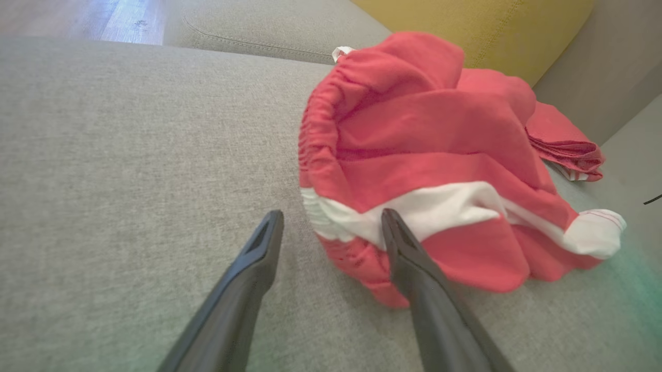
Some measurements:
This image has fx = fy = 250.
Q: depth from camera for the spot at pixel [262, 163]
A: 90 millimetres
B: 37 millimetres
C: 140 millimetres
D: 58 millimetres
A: C
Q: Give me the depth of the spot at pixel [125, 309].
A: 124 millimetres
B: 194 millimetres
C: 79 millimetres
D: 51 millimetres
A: C
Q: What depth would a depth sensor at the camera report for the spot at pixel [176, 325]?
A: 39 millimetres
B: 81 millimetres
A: B
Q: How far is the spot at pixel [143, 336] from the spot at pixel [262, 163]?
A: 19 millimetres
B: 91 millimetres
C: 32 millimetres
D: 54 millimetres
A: B
